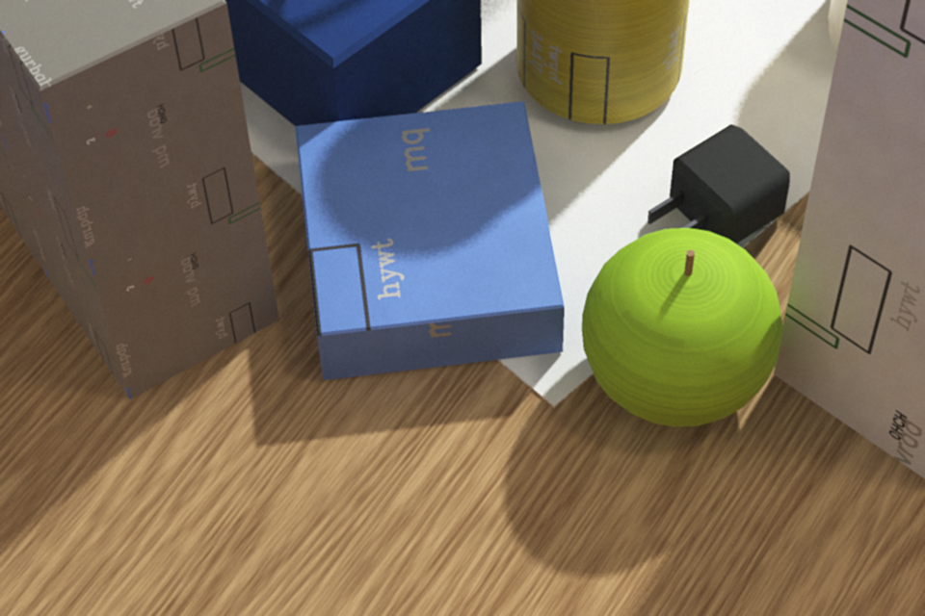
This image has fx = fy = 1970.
**is the box seen at x=428, y=241 over 12 centimetres wide**
No.

**How long would a straight line from the plug seen at x=726, y=186 to the box seen at x=428, y=241 be? Measure in centimeters. Roughly is fine.**
10 centimetres.

**For this image, determine the depth of the box seen at x=428, y=241. Measure in centimeters. Roughly is fine.**
65 centimetres.

